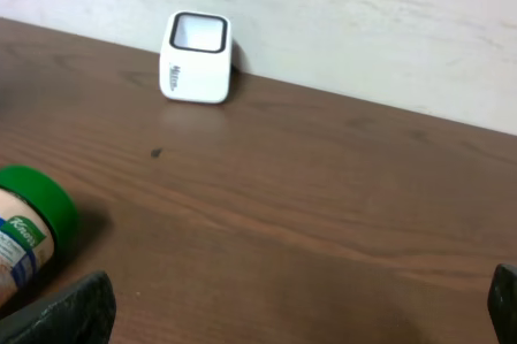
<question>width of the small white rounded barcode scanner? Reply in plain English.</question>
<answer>Something like 0.086 meters.</answer>
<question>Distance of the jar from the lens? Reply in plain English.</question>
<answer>Maybe 0.210 meters.</answer>
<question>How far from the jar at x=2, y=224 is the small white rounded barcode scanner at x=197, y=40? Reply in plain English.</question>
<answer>Roughly 0.348 meters in a straight line.</answer>
